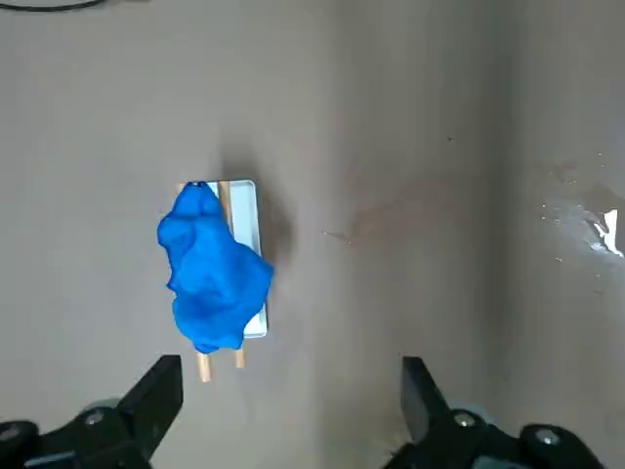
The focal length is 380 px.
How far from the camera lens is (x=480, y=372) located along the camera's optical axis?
0.619 m

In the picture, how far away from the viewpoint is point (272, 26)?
0.525 m

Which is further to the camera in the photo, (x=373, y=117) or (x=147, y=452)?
(x=373, y=117)

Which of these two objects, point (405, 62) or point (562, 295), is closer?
point (405, 62)

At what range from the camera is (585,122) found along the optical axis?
0.561 meters

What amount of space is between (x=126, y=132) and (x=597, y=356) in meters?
0.819

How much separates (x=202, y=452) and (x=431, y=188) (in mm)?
565

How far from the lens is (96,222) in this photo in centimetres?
55.9

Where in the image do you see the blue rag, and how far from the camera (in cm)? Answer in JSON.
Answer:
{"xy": [217, 272], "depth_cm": 41.3}

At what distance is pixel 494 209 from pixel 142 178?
53.0 centimetres

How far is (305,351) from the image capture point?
0.603 m

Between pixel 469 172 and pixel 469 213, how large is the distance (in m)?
0.062

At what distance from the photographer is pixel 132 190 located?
553mm

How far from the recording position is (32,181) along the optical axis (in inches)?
21.49

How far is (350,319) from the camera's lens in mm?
597

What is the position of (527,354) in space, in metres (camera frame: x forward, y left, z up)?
(0.616, -0.350, -0.187)

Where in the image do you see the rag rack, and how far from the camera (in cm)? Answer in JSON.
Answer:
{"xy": [250, 226], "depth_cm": 56.2}

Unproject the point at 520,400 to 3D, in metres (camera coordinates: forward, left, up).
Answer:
(0.629, -0.345, -0.268)

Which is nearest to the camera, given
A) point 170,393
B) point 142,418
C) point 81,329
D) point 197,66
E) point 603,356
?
point 142,418
